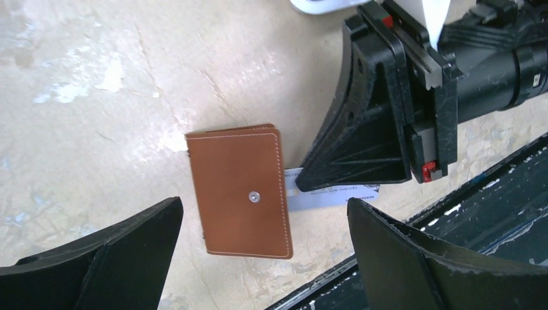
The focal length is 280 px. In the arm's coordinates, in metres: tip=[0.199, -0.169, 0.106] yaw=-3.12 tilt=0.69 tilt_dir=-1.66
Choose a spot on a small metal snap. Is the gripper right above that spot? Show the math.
Small metal snap: at (254, 195)
Going straight down, the gripper lands at: (259, 175)
Offset right in the image ≈ -0.004 m
Offset up in the image ≈ -0.016 m
Image right, in the arm's axes = (cos(yaw), sin(yaw)) = (cos(-3.12), sin(-3.12)) = (-1.000, -0.022)
Image up, in the arm's axes = (-sin(yaw), cos(yaw)) = (0.022, -1.000)
Move = offset right × image right + offset up × image up = -0.004 × (-1.000, -0.022) + (-0.016) × (0.022, -1.000) = (0.004, 0.016) m
Target = tip + move = (0.199, -0.169) + (0.004, 0.016) = (0.203, -0.153) m
Distance to move = √(0.004² + 0.016²) = 0.016 m
Lined up (within 0.02 m)? 0.016 < 0.02, so yes
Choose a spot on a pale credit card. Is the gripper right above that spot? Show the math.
Pale credit card: at (329, 196)
Going straight down, the gripper lands at: (259, 175)
Offset right in the image ≈ 0.062 m
Offset up in the image ≈ -0.023 m
Image right, in the arm's axes = (cos(yaw), sin(yaw)) = (cos(-3.12), sin(-3.12)) = (-1.000, -0.022)
Image up, in the arm's axes = (-sin(yaw), cos(yaw)) = (0.022, -1.000)
Move = offset right × image right + offset up × image up = 0.062 × (-1.000, -0.022) + (-0.023) × (0.022, -1.000) = (-0.063, 0.022) m
Target = tip + move = (0.199, -0.169) + (-0.063, 0.022) = (0.136, -0.147) m
Distance to move = √((-0.063)² + 0.022²) = 0.067 m
Lined up (within 0.02 m)? 0.067 ≥ 0.02, so no
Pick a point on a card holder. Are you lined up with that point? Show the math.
Card holder: at (236, 161)
Going straight down, the gripper lands at: (259, 175)
Offset right in the image ≈ -0.018 m
Offset up in the image ≈ 0.010 m
Image right, in the arm's axes = (cos(yaw), sin(yaw)) = (cos(-3.12), sin(-3.12)) = (-1.000, -0.022)
Image up, in the arm's axes = (-sin(yaw), cos(yaw)) = (0.022, -1.000)
Move = offset right × image right + offset up × image up = -0.018 × (-1.000, -0.022) + 0.010 × (0.022, -1.000) = (0.018, -0.010) m
Target = tip + move = (0.199, -0.169) + (0.018, -0.010) = (0.217, -0.179) m
Distance to move = √(0.018² + (-0.010)²) = 0.021 m
Lined up (within 0.02 m)? 0.021 ≥ 0.02, so no
